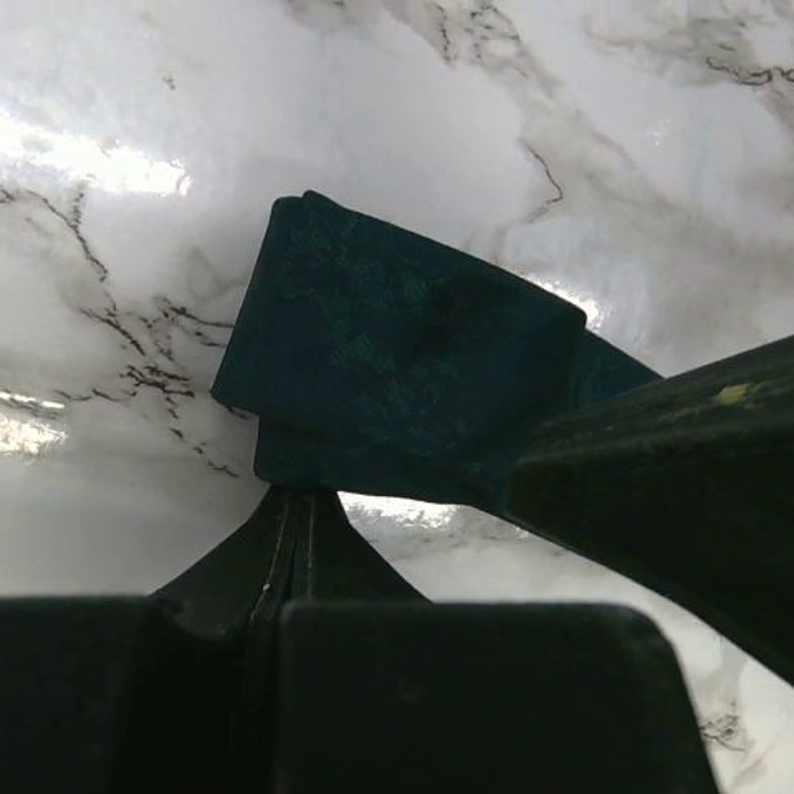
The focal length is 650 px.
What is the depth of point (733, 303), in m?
0.18
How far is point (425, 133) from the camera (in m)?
0.14
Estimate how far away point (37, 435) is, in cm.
13.5
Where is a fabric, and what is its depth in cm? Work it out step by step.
Pixel: (399, 364)
Edges: (383, 494), (478, 261)
Size in the image = sqrt((478 - 383)^2 + (494 - 261)^2) = 252 px
Physical size ≈ 4.8 cm
Depth = focal length * physical size / size in the image = 650 * 4.8 / 252 = 12.4 cm
